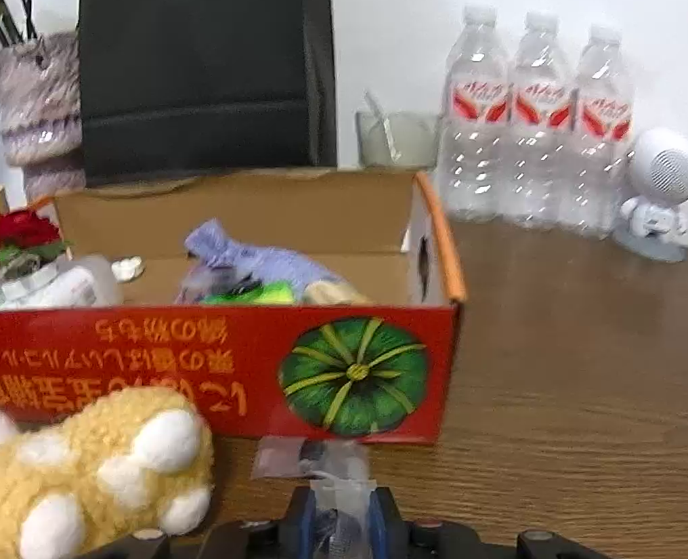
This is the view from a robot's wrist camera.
1. The surface at (x=191, y=339) is it farther from camera than the surface at (x=96, y=172)?
no
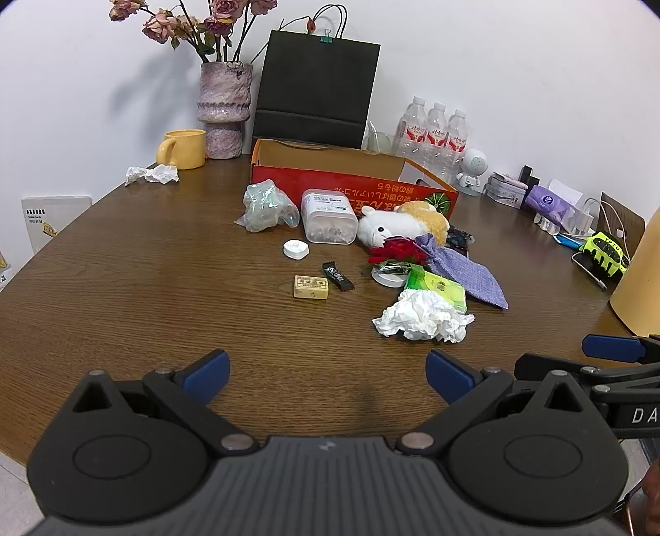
2. The surface at (x=163, y=57) is it farther from camera than the surface at (x=521, y=251)?
yes
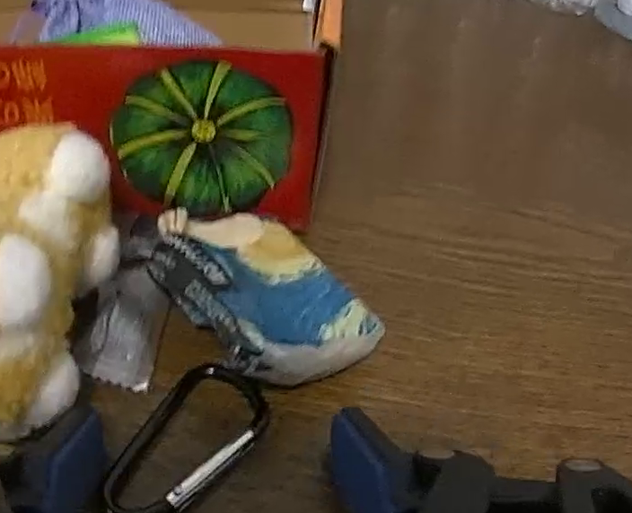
3. The surface at (x=23, y=394) is it farther from camera than the surface at (x=528, y=472)?
no
